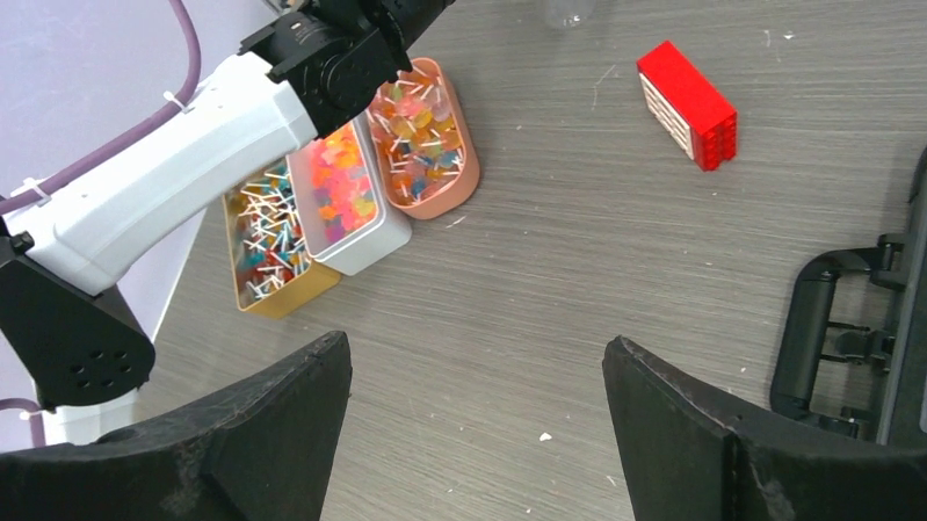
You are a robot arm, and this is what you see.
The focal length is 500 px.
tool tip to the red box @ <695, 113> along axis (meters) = 0.278
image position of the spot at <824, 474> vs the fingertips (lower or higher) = lower
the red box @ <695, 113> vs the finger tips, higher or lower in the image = higher
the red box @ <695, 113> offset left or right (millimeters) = 171 to the right
